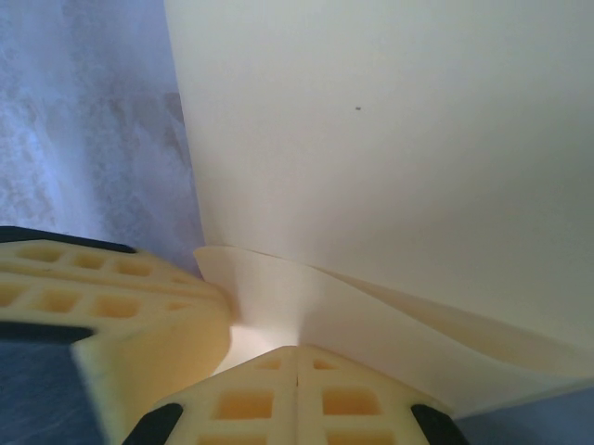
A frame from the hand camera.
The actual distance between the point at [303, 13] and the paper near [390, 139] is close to 2.8 cm.
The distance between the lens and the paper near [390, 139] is 6.1 cm.
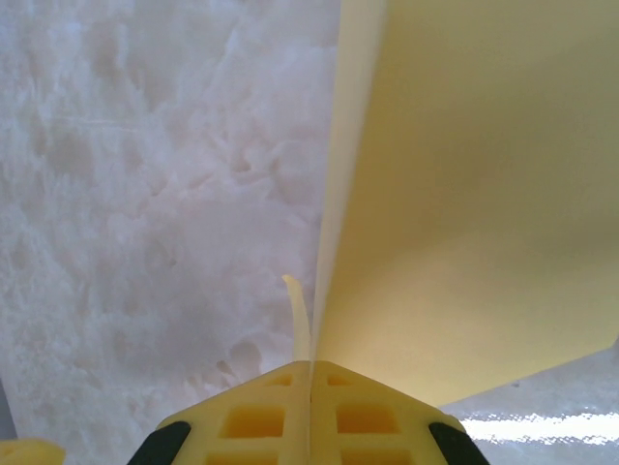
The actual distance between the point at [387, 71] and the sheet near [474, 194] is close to 5.0 cm.
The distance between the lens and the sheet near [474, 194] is 11.9 cm.
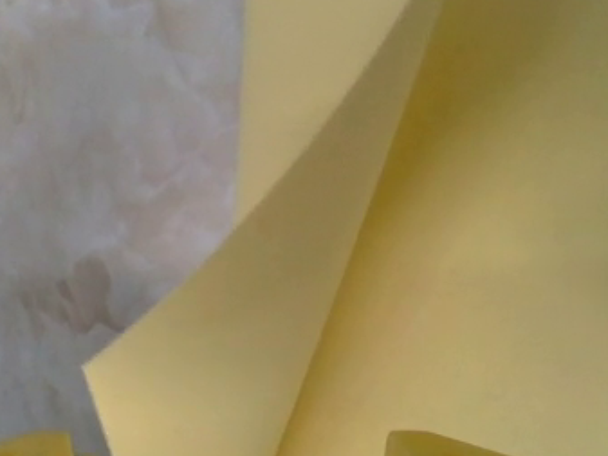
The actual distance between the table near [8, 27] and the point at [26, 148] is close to 4.7 cm.
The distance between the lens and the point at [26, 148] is 26.3 cm.
